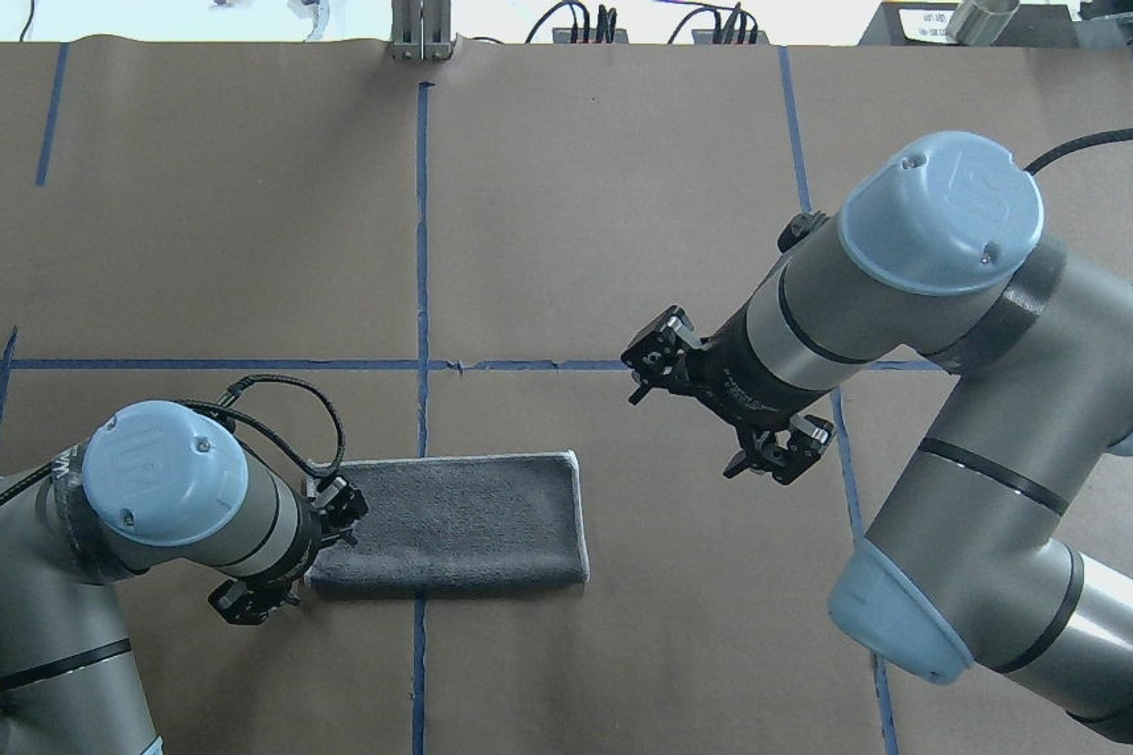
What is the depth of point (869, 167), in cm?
98.3
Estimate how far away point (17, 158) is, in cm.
97.8
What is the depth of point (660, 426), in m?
0.878
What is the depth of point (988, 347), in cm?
44.7
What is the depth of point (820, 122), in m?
1.003
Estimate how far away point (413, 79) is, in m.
1.018
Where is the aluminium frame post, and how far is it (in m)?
(421, 31), 0.992 m
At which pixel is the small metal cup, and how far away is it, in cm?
(975, 23), 107.7 cm
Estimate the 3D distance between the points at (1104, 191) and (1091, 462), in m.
0.720
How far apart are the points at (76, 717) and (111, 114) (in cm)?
72.8
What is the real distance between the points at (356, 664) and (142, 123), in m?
0.627
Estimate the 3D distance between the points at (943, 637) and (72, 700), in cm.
45.6
